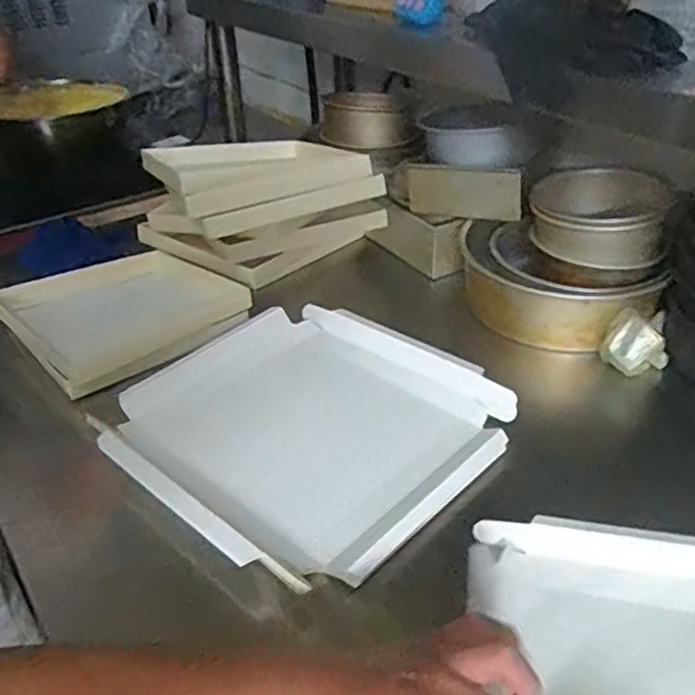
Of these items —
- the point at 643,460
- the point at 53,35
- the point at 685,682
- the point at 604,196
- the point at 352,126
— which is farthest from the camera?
the point at 53,35

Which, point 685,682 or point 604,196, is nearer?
point 685,682

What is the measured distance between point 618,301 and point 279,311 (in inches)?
14.90

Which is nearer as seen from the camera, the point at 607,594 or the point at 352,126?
the point at 607,594

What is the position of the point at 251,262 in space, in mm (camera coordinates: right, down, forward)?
(-120, -106, 866)

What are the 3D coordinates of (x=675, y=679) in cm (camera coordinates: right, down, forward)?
(22.7, 22.9, 45.8)

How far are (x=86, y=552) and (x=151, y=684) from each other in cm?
60.6

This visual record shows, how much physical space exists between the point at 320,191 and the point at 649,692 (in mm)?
586

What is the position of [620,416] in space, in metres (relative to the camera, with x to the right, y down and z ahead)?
(0.295, 0.075, 0.725)

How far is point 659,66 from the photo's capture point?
0.56 meters

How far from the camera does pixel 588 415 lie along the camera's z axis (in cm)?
74.4

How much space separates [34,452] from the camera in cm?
90.1

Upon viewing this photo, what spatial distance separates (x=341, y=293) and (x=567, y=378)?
1.141 feet

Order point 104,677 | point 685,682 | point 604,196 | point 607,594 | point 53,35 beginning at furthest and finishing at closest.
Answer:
point 53,35, point 604,196, point 607,594, point 685,682, point 104,677

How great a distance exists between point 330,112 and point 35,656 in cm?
90.3

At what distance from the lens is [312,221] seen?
34.39 inches

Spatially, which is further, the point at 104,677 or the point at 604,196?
the point at 604,196

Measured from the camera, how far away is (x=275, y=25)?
94.3 centimetres

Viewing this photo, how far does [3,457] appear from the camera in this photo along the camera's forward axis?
2.973 feet

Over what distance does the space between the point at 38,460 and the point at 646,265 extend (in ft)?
2.60

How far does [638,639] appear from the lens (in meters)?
0.48

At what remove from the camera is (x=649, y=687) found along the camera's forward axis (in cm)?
45.3

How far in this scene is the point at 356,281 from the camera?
38.36 inches
